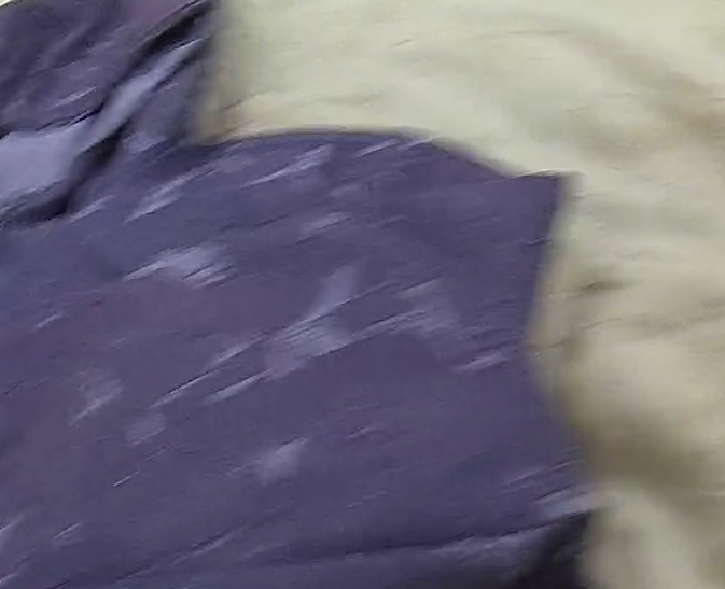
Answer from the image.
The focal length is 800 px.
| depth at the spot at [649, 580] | 205 millimetres |
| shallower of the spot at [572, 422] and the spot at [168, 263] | the spot at [572, 422] |
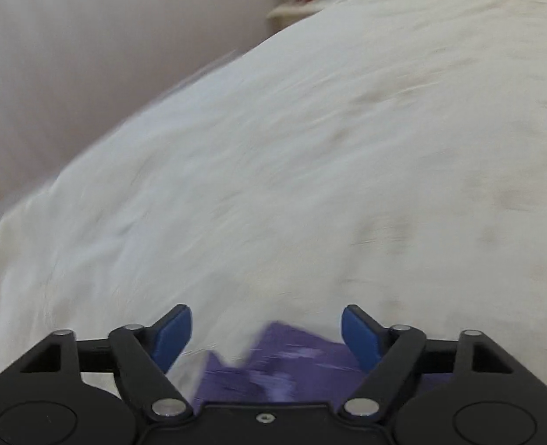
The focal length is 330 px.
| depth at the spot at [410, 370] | 70 millimetres |
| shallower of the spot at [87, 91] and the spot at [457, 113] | the spot at [457, 113] |
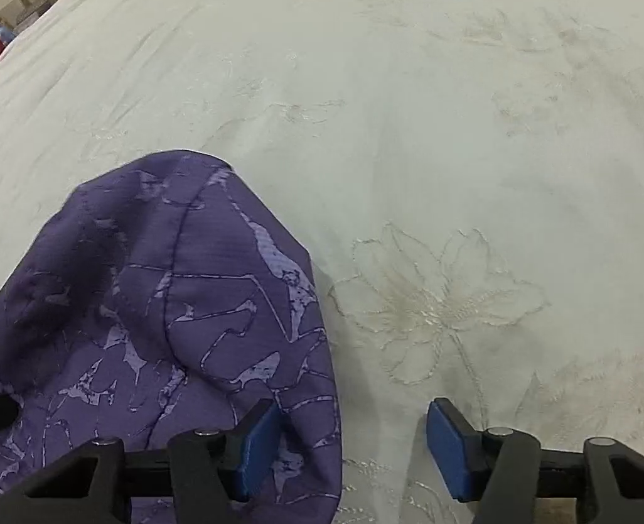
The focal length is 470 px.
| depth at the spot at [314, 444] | 127 millimetres |
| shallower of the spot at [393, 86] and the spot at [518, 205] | the spot at [518, 205] |
